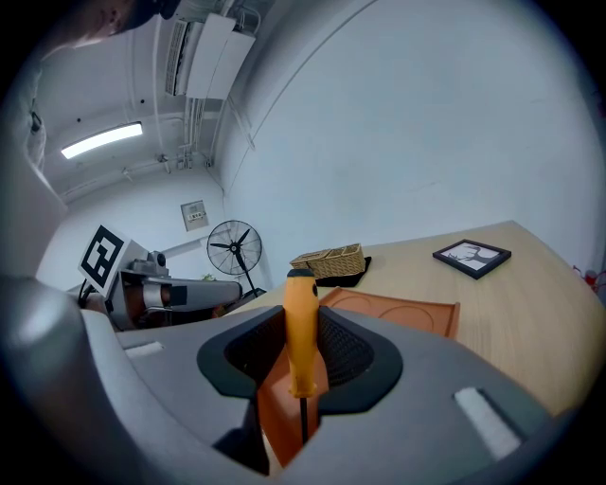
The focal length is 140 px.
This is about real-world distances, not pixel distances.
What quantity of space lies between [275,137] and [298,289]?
4.647 ft

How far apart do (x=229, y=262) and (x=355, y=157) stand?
200.0 cm

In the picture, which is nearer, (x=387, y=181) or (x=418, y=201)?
(x=418, y=201)

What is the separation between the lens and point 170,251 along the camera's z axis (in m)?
2.08

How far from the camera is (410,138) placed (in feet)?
1.54

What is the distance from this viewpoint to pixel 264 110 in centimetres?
111.3

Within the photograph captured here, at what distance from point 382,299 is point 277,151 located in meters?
1.34

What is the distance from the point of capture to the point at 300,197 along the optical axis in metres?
1.13

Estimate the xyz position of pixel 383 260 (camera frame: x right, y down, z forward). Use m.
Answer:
(0.322, 0.096, 0.531)

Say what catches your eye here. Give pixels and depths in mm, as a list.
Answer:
- screwdriver (300, 330): 96 mm

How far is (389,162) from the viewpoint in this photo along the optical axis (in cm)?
58.1

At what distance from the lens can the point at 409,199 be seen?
57.1cm

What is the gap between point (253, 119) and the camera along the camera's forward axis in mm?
1293

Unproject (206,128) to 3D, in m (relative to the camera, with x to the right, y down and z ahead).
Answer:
(-1.683, -1.902, 1.837)

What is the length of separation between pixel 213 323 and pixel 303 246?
1244 mm

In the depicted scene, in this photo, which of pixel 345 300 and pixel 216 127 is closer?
pixel 345 300

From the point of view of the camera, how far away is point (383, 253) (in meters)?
0.61

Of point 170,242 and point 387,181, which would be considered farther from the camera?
point 170,242
